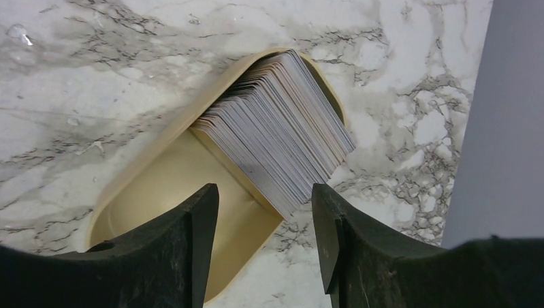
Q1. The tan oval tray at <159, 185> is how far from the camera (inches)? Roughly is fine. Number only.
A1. 8

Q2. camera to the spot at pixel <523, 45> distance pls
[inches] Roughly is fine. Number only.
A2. 13

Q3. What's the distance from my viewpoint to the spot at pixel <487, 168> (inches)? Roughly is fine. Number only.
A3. 15

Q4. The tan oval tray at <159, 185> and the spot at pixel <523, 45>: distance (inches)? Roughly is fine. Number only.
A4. 17

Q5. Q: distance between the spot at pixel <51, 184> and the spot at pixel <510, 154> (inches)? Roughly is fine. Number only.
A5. 18

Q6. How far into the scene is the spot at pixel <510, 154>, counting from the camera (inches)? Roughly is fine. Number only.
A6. 14

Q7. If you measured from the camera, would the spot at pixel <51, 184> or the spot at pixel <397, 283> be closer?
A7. spot at pixel <397, 283>

